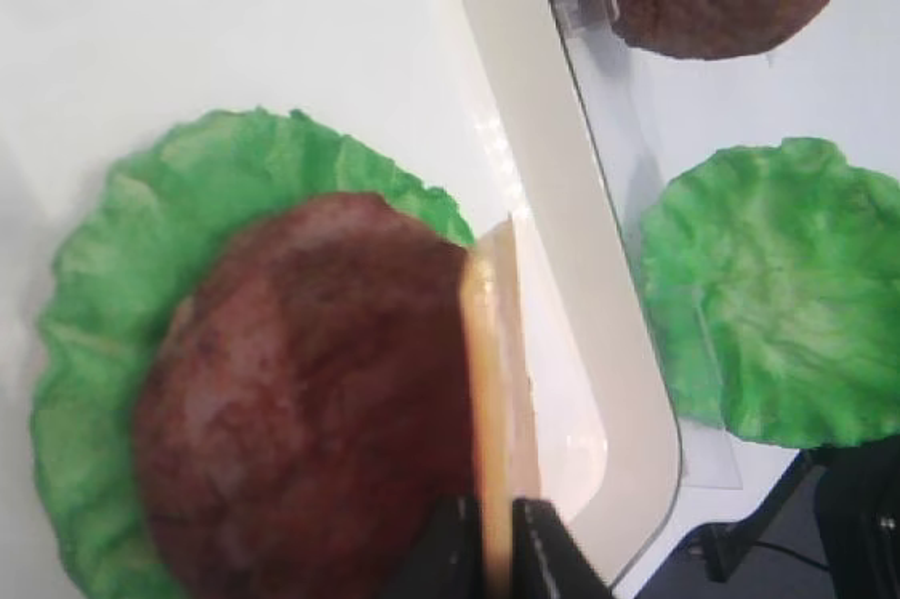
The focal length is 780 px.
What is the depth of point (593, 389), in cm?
27.1
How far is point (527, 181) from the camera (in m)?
0.249
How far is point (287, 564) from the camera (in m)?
0.141
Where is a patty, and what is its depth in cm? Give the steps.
Location: (295, 415)
Edges: (167, 564), (459, 248)
Span in pixels = √((459 - 167)² + (564 - 248)²) = 430 px
Real span ≈ 8.5 cm
Depth = focal length · real span / span in pixels = 780 · 8.5 / 430 = 15.4 cm
